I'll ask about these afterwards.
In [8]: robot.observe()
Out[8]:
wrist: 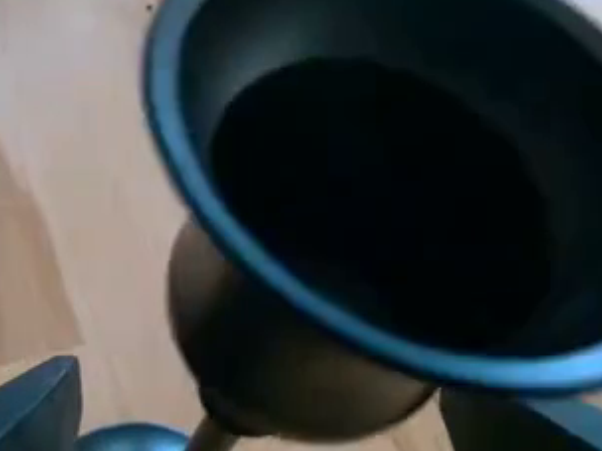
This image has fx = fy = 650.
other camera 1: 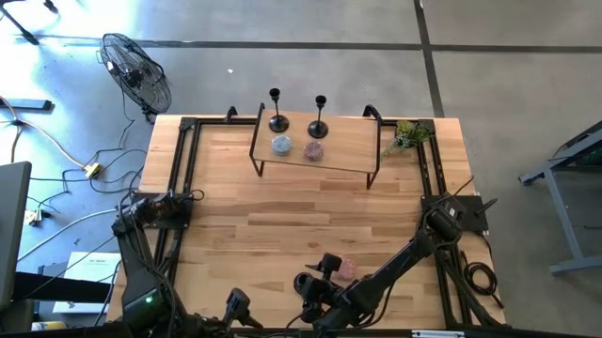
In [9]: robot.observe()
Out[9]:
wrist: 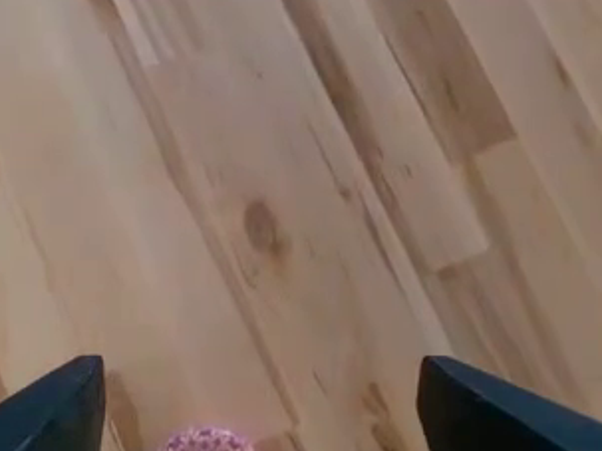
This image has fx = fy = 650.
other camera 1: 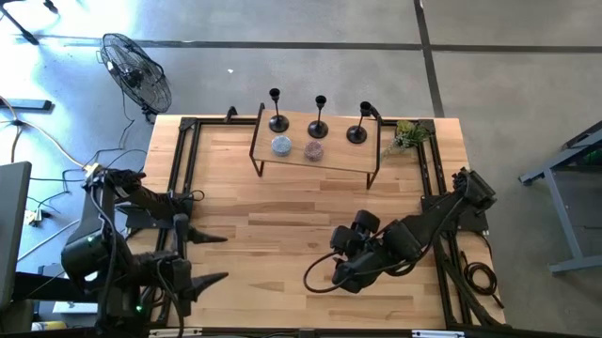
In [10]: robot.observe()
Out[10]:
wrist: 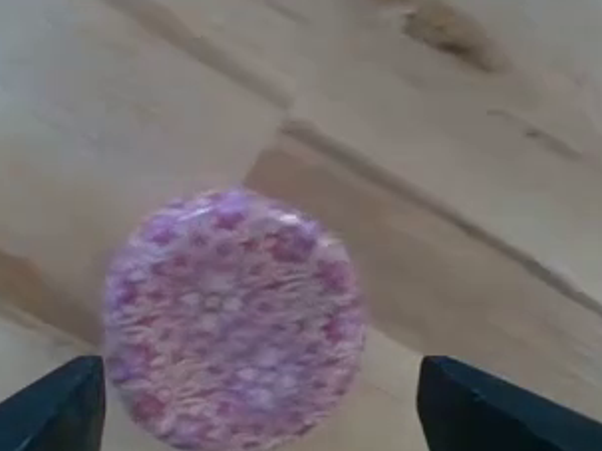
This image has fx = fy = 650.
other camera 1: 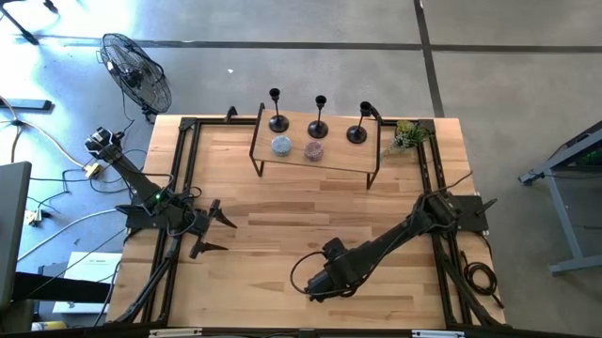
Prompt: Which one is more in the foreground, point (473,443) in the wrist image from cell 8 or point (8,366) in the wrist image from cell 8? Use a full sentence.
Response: Measured from the camera, the closer of point (473,443) in the wrist image from cell 8 and point (8,366) in the wrist image from cell 8 is point (473,443) in the wrist image from cell 8.

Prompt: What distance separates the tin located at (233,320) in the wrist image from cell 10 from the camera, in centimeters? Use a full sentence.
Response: The tin located at (233,320) in the wrist image from cell 10 appears at a camera distance of 14.0 cm.

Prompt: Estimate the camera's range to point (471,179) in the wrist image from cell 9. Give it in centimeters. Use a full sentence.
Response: Point (471,179) in the wrist image from cell 9 lies at roughly 36.8 cm from the camera.

